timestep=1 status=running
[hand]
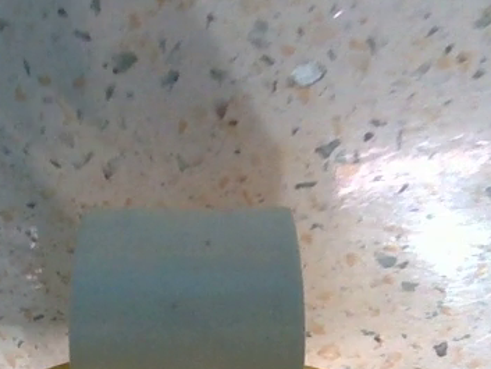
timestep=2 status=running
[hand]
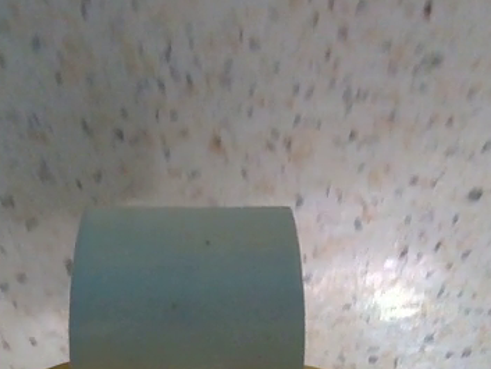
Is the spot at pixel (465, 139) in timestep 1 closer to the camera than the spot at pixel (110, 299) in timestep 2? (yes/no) No
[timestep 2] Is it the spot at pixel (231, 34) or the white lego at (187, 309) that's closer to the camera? The white lego at (187, 309)
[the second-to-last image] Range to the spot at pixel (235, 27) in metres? 0.087 m
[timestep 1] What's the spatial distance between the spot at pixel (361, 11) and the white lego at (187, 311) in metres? 0.054 m
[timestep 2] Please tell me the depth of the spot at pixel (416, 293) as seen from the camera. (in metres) 0.151 m
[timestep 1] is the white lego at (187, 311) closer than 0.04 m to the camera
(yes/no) No
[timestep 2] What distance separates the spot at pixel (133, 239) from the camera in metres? 0.082 m
